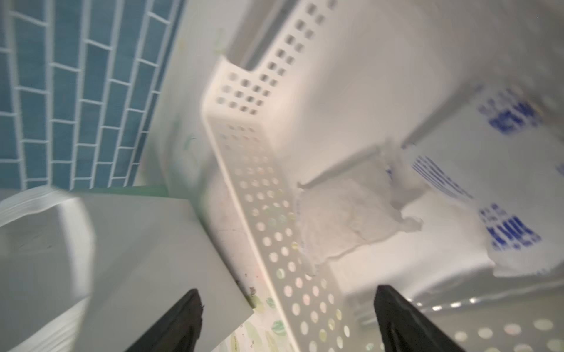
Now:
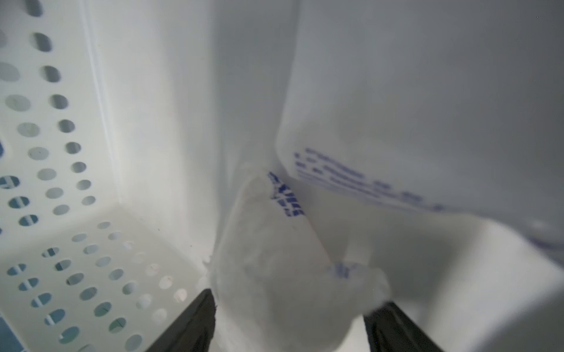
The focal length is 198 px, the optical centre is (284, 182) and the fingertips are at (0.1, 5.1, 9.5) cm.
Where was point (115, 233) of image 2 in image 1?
[256, 138]
